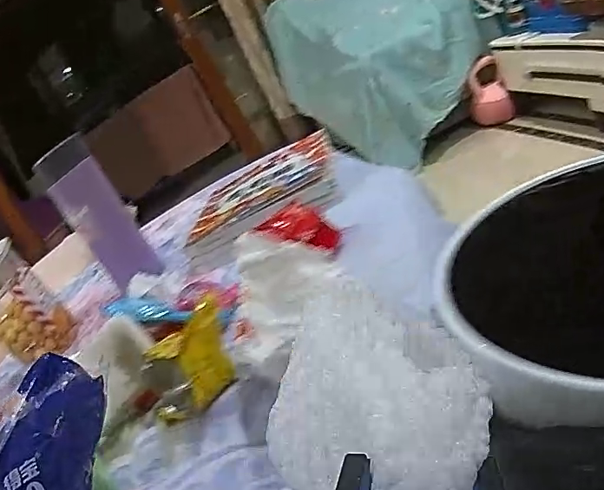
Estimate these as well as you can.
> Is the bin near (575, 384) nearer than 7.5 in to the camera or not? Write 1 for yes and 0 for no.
1
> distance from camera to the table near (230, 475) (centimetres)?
~25.0 cm
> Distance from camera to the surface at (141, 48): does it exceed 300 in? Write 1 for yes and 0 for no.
0
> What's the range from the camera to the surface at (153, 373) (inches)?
~12.0 in
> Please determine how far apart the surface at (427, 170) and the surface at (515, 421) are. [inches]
~70.7 in
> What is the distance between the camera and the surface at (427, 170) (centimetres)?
~188.3 cm
